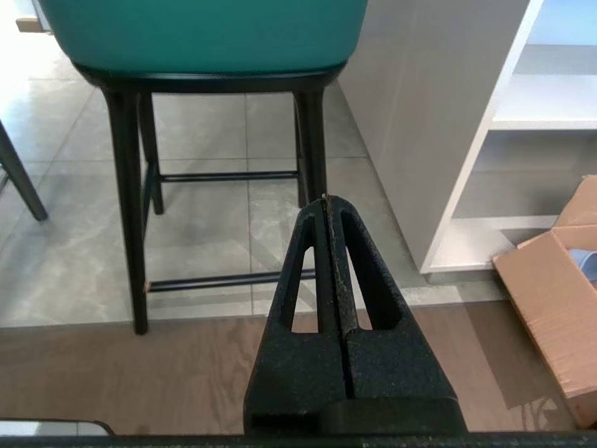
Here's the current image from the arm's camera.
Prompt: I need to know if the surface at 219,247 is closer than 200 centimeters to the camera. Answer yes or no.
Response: yes

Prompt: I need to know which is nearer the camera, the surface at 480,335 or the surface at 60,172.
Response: the surface at 480,335

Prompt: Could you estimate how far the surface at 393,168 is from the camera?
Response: about 100.1 centimeters

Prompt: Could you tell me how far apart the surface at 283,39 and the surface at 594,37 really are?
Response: about 82.8 centimeters

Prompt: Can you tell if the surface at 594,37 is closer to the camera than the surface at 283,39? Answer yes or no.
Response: no

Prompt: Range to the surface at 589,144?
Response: about 109.4 centimeters

